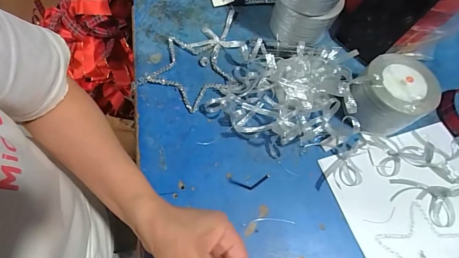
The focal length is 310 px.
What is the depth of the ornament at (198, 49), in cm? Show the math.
Edges: (234, 7), (177, 91)
Physical size ≈ 16.2 cm
Apparent size = √((234 − 177)² + (91 − 7)²) = 102 px
Distance from the camera = focal length × physical size ÷ apparent size = 310 × 16.2 ÷ 102 = 49.2 cm
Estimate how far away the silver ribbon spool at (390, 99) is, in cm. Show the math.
Edges: (351, 91), (441, 91)
Physical size ≈ 12.6 cm
Apparent size = 441 − 351 = 90 px
Distance from the camera = focal length × physical size ÷ apparent size = 310 × 12.6 ÷ 90 = 43.4 cm
